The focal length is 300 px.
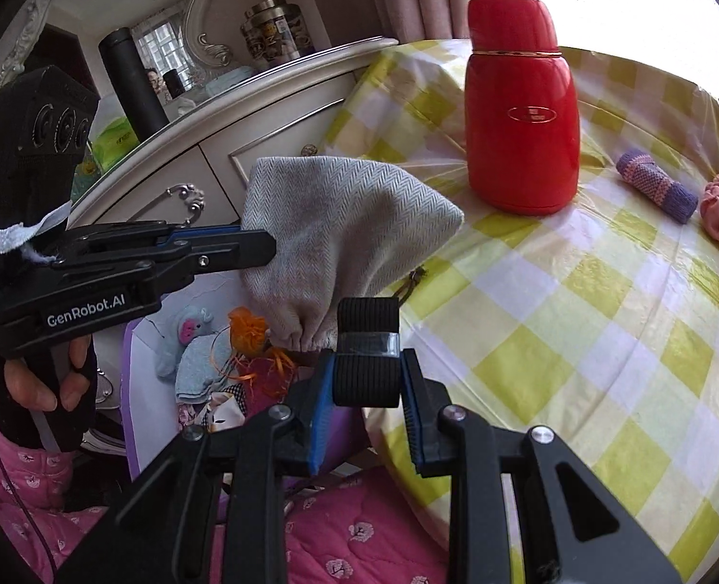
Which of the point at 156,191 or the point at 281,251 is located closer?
the point at 281,251

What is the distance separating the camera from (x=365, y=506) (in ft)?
0.600

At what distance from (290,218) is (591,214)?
0.309 meters

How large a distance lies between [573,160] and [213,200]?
1.703 ft

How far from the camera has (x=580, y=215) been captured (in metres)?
0.248

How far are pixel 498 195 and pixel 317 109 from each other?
1.077 ft

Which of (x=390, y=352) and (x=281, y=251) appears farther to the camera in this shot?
(x=281, y=251)

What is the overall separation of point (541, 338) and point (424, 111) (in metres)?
0.337

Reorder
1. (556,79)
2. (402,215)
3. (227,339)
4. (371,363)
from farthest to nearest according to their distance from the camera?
(227,339) → (556,79) → (402,215) → (371,363)

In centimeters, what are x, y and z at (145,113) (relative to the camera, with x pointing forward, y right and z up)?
(34.0, -37.5, 30.5)

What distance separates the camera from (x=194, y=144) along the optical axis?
14.38 inches

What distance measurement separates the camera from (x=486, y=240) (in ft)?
0.903

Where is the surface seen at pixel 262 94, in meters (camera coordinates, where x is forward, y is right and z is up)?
(0.356, -0.149, 0.296)

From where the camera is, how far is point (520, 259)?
245mm

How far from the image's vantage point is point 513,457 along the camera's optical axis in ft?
0.200

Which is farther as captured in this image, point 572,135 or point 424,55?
point 424,55

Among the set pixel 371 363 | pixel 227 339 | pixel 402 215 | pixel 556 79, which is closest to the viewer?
pixel 371 363

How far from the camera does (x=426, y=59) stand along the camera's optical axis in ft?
1.077

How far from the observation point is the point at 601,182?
264 mm

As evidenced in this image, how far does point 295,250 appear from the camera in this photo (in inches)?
5.99

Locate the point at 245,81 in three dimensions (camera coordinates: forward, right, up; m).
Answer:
(0.355, -0.185, 0.331)

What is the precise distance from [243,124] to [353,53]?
0.212m

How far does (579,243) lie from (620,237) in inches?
2.20
